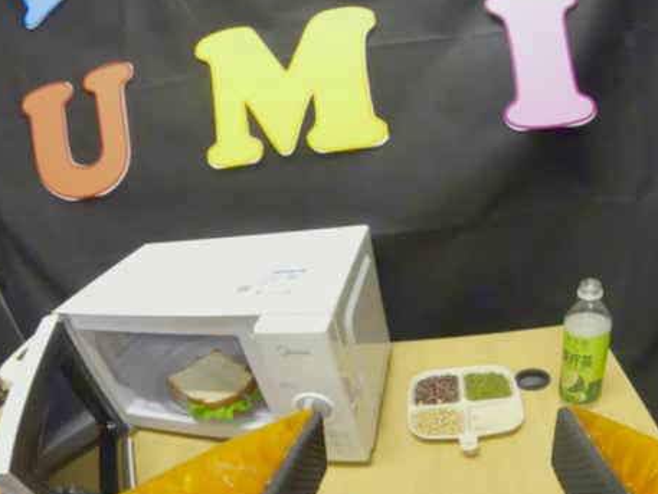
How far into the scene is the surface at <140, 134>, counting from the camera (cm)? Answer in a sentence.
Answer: From the lens, the surface at <140, 134> is about 89.7 cm away.
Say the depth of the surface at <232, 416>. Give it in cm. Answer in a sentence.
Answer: The camera is separated from the surface at <232, 416> by 62.6 cm.
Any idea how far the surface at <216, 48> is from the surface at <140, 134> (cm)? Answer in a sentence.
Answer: The distance of the surface at <216, 48> from the surface at <140, 134> is about 25.7 cm.
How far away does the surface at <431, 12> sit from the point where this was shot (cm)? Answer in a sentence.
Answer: The depth of the surface at <431, 12> is 71.9 cm.
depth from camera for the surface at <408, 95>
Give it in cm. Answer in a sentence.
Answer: From the viewpoint of this photo, the surface at <408, 95> is 78.3 cm away.
